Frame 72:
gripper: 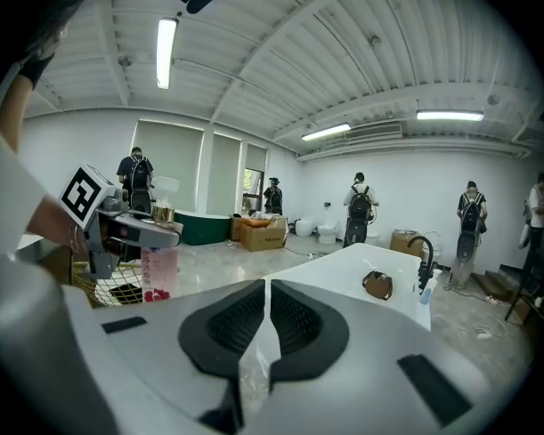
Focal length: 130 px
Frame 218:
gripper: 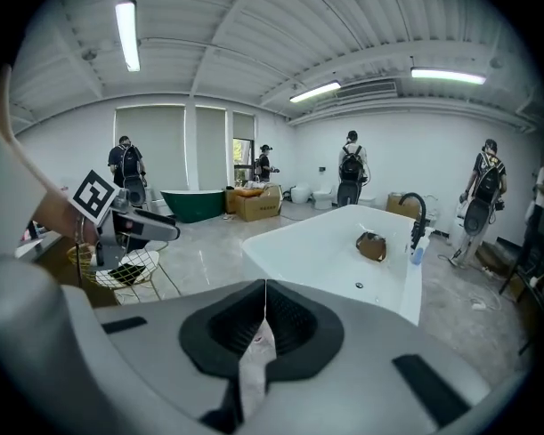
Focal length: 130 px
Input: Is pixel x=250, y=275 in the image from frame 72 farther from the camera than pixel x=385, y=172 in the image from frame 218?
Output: Nope
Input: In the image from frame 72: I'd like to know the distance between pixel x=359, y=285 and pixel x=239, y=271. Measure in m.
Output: 1.45 metres
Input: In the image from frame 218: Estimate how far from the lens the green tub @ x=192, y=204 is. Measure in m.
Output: 2.21 metres
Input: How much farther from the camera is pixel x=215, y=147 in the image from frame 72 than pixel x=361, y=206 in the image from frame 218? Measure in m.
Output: 1.53 metres
